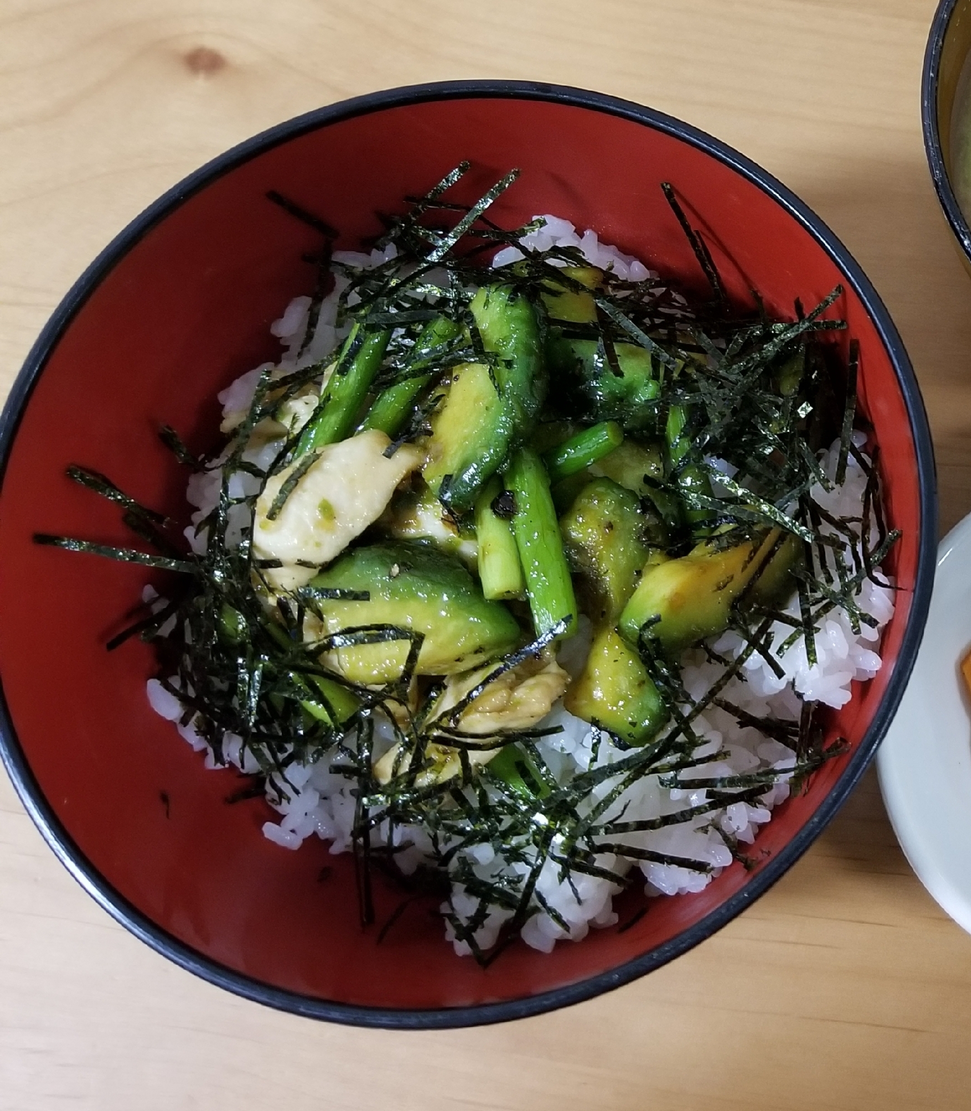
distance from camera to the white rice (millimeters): 264
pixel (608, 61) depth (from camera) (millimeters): 297
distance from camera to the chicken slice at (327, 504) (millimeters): 244
